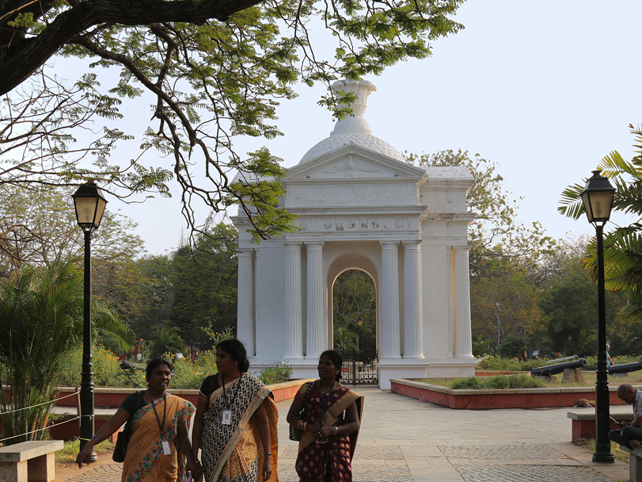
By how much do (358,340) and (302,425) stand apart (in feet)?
160

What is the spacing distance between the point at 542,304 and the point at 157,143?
4124 cm

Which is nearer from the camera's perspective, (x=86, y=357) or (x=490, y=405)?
(x=86, y=357)

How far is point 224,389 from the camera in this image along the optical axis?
5.35 metres

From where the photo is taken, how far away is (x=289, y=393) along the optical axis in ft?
74.5

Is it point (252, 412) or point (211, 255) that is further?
point (211, 255)

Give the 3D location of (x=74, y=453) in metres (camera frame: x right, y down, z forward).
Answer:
(-3.77, 3.25, 11.96)

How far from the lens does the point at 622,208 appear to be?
11.9 m

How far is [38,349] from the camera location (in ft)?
37.5

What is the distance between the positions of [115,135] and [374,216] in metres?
21.3

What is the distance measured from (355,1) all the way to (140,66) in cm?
353

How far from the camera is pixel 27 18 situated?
27.3 ft

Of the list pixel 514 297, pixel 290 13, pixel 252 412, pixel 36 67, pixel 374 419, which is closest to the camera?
pixel 252 412

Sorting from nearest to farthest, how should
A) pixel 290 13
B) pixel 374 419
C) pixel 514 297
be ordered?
pixel 290 13
pixel 374 419
pixel 514 297

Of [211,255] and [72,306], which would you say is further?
[211,255]

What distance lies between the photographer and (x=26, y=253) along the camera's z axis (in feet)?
64.7

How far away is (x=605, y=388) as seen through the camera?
1078 centimetres

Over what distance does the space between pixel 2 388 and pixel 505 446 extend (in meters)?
7.95

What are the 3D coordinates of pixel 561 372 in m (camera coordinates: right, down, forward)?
(8.81, 4.85, 29.51)

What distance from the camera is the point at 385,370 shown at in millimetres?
31902

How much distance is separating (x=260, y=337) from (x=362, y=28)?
25.2m

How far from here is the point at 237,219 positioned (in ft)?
108

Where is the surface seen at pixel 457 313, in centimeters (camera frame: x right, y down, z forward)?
(588, 314, 3462)
